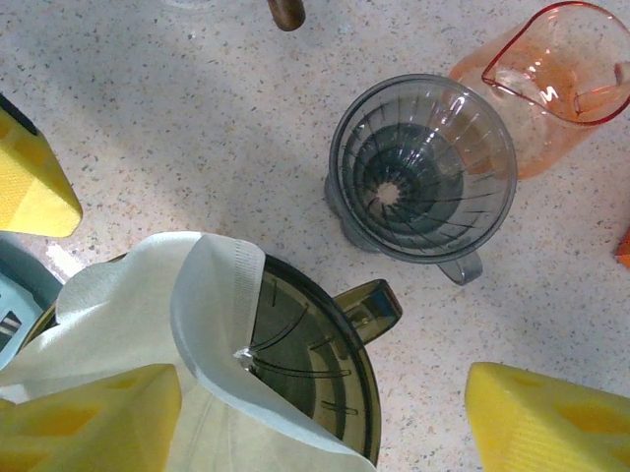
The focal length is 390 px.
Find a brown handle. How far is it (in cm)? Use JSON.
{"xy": [287, 19], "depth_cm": 25.3}
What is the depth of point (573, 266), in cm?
30.1
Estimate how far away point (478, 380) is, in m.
0.09
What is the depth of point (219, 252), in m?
0.11
